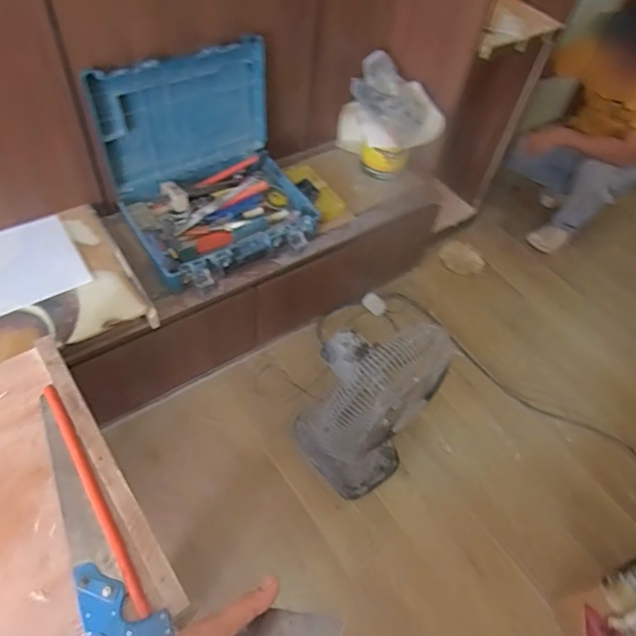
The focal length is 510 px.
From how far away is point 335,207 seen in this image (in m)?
1.54

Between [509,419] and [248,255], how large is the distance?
3.289 feet

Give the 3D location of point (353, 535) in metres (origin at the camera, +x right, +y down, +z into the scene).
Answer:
(0.099, 0.600, 1.417)

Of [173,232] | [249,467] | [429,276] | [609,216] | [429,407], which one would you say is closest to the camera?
[173,232]

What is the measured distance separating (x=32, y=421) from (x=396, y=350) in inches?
28.93

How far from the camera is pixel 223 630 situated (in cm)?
39.3

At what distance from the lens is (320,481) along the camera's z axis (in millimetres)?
1490

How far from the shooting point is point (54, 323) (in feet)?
3.84

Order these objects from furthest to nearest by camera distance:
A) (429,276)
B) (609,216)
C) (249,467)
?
1. (609,216)
2. (429,276)
3. (249,467)

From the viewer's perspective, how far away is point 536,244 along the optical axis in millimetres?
2102

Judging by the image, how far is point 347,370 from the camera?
4.017 feet

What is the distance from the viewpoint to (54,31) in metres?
1.11

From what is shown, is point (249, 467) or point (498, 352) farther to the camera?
point (498, 352)

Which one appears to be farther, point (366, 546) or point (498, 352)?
point (498, 352)

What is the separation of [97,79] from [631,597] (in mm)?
1639

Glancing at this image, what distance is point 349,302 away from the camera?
1.85 meters

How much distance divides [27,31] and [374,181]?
108.6cm

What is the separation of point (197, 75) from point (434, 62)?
70.7 centimetres

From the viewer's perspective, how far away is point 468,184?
204.1cm

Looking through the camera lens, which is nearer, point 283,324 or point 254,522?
point 254,522

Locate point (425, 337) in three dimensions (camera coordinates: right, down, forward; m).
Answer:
(0.232, 0.041, 1.104)

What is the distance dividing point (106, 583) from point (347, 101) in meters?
1.49

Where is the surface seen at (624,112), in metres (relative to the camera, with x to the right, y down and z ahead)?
(1.065, -0.715, 1.787)
